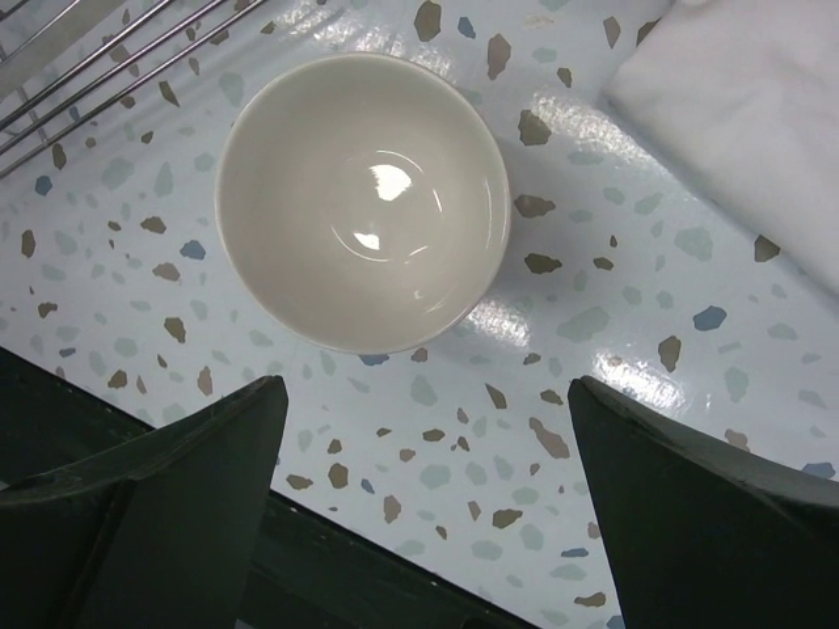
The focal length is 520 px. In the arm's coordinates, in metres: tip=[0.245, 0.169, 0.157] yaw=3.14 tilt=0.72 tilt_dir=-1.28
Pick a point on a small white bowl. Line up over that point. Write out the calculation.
Small white bowl: pixel (362, 190)
Where the gripper would land: (493, 306)
Gap right in the image ≈ -0.060 m
Gap up in the image ≈ 0.061 m
Image right, in the arm's axes = (cos(yaw), sin(yaw)) = (cos(3.14), sin(3.14)) = (-1.000, 0.002)
Image up, in the arm's axes = (-sin(yaw), cos(yaw)) = (-0.002, -1.000)
Move = gap right * image right + gap up * image up = -0.060 * (-1.000, 0.002) + 0.061 * (-0.002, -1.000) = (0.060, -0.061) m
Target = tip + move = (0.245, 0.169) + (0.060, -0.061) = (0.305, 0.108) m
Distance to move = sqrt(0.060^2 + (-0.061)^2) = 0.086 m
Lined up before the move (within 0.02 m)? 0.086 >= 0.02, so no
